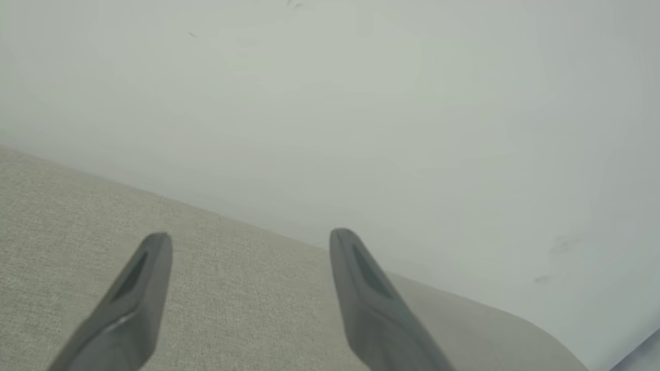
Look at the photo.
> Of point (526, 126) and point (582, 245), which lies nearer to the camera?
point (526, 126)
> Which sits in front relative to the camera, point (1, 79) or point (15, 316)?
point (15, 316)
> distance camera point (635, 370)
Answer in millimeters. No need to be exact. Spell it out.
one thousand one hundred seventy-nine millimetres
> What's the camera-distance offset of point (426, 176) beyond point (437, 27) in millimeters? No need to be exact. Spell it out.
one hundred three millimetres
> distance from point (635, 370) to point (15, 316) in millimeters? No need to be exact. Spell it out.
one thousand four hundred eighty-eight millimetres
